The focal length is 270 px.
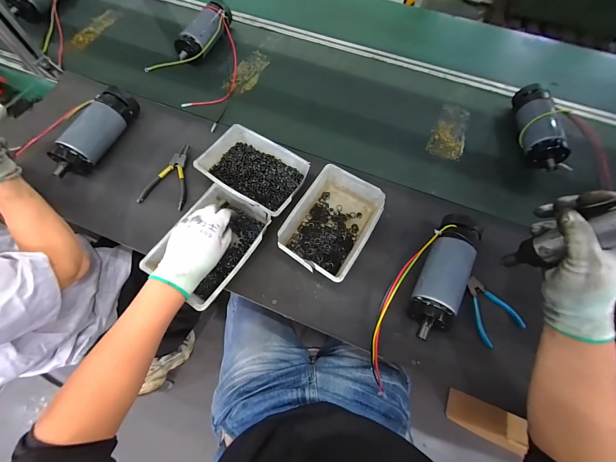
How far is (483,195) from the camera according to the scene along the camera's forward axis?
2.248 feet

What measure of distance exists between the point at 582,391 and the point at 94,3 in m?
1.59

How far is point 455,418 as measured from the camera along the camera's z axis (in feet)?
3.11

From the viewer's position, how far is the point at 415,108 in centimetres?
71.9

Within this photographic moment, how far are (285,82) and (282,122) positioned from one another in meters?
0.17

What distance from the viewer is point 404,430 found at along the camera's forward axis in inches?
19.23

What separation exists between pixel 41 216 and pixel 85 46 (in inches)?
27.80

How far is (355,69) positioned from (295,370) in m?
0.83

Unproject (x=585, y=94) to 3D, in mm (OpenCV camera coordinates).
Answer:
(900, -442, 864)

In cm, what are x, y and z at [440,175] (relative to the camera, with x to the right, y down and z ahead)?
(31.7, -13.3, 64.0)

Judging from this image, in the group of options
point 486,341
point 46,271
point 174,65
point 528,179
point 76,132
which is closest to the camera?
point 46,271

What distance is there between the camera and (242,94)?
719 mm

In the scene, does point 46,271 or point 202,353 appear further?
point 202,353

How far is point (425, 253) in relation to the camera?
1.609 feet

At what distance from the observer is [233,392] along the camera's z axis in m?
0.56

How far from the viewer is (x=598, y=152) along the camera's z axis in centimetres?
68.3

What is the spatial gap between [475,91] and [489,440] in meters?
1.06

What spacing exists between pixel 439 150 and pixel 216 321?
1.07 m

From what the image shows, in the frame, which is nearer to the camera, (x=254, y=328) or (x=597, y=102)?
(x=254, y=328)

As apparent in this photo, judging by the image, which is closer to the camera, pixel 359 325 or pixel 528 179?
pixel 359 325

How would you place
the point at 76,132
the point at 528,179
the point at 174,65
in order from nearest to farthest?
the point at 76,132, the point at 528,179, the point at 174,65

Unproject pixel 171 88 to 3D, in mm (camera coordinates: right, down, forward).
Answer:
(-355, -371, 696)

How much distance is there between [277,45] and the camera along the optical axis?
32.41 inches
